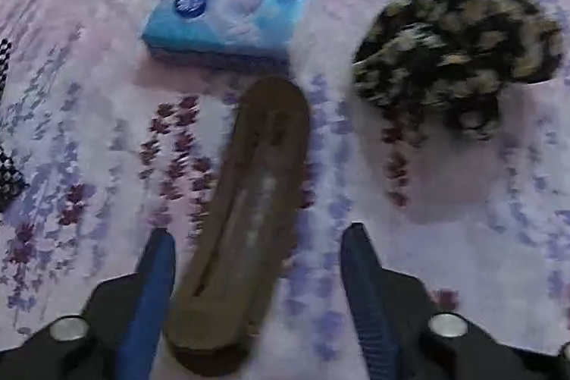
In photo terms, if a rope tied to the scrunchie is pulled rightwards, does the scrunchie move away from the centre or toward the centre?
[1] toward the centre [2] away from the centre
2
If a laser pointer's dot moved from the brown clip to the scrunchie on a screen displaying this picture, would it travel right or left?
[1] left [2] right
2
